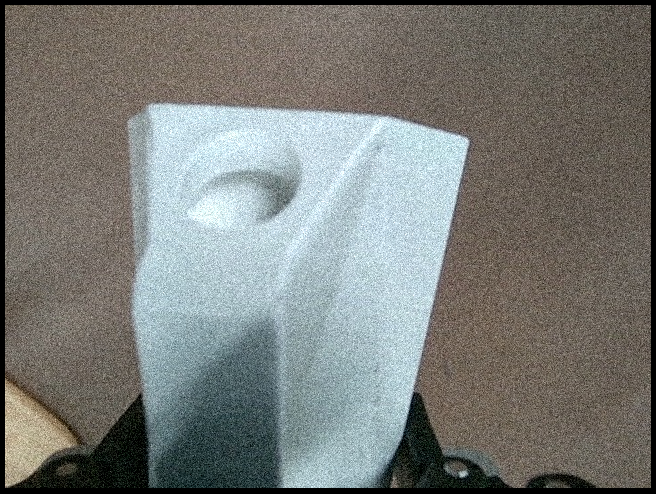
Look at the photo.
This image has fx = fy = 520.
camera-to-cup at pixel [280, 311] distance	85 millimetres.
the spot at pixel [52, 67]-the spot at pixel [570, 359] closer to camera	The spot at pixel [52, 67].
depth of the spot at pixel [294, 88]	443 millimetres.
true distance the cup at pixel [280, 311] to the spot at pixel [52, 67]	419 millimetres.
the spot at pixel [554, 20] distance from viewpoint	466 millimetres.
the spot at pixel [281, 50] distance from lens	435 millimetres.
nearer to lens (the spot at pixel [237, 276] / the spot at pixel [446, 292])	The spot at pixel [237, 276].
